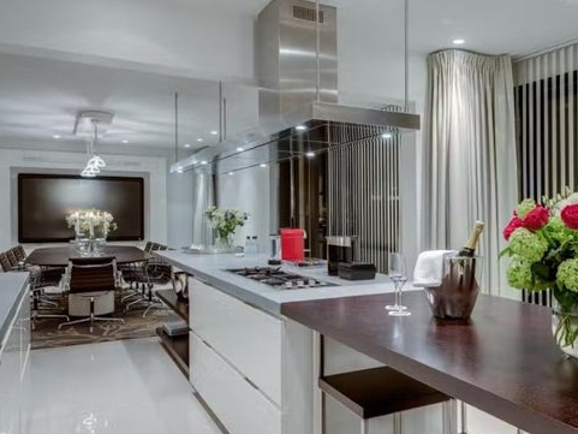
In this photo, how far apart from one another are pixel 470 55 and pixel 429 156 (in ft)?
3.14

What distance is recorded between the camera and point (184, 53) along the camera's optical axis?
3627 mm

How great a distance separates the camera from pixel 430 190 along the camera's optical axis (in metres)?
4.44

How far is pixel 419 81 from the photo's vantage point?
4.52m

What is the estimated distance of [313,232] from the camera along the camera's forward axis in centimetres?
684

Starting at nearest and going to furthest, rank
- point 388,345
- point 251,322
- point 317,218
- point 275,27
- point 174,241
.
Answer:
point 388,345 → point 251,322 → point 275,27 → point 317,218 → point 174,241

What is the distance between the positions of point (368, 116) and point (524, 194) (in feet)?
8.40

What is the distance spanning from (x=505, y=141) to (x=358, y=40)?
1.64 m

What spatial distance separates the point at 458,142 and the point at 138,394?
3248mm

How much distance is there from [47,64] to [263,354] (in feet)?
12.4

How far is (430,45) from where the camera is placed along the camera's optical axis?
13.9 ft

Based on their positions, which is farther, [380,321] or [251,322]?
[251,322]

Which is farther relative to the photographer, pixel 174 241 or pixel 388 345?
pixel 174 241

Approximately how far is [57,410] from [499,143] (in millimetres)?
4079

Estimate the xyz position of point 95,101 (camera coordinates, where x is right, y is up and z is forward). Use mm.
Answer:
(-2322, 1403, 6572)

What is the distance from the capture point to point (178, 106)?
670 centimetres

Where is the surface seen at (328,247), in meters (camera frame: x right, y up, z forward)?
(0.26, -0.19, 3.15)

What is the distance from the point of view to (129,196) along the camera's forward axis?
10357 mm

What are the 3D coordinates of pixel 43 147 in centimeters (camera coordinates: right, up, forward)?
(-439, 126, 986)

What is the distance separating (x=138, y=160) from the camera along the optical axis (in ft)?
34.2

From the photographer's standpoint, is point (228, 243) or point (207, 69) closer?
point (207, 69)

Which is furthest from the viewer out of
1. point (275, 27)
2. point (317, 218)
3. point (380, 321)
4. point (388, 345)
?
point (317, 218)

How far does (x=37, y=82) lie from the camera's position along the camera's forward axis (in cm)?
563
